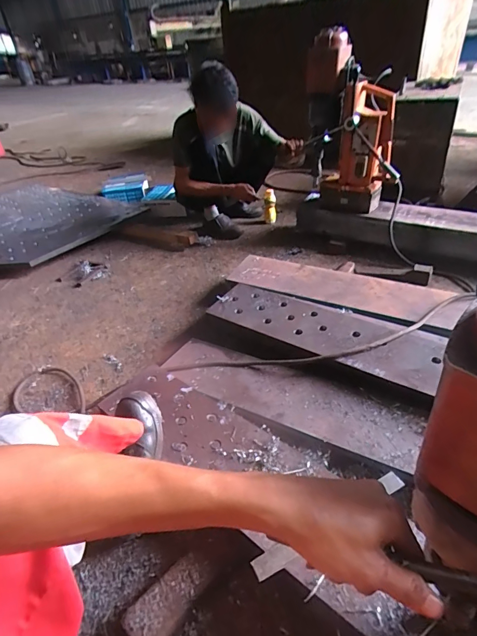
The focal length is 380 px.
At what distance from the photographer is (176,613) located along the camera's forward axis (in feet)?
2.150

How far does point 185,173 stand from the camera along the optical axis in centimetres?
169.4

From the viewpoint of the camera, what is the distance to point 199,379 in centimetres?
107.6

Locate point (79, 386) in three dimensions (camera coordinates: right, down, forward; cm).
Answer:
(-49.8, 21.4, 119.1)

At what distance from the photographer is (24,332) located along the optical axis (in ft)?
4.726

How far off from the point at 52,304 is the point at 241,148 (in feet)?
3.591

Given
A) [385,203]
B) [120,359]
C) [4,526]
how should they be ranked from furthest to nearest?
[385,203] → [120,359] → [4,526]

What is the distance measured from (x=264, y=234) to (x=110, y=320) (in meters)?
0.897

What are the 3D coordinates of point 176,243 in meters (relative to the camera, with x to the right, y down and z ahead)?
(-0.302, -0.364, 1.864)

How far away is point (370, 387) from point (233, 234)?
119.6 centimetres

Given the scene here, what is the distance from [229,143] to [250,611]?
166.7 cm

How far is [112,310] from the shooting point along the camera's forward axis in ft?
4.928

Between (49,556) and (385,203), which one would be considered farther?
(385,203)

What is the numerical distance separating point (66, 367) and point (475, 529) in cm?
121.1

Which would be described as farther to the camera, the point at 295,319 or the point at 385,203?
the point at 385,203

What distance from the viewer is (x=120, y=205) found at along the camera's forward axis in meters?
2.210

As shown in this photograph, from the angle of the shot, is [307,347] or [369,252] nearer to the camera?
[307,347]

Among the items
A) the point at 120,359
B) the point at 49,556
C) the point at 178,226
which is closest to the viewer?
the point at 49,556

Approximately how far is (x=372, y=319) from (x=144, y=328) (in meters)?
0.783

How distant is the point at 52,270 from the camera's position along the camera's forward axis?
1.806 metres

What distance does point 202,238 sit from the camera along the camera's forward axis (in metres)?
1.894

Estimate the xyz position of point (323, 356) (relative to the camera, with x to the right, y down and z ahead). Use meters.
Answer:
(0.229, 0.104, 1.016)

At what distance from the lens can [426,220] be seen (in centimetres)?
151.1
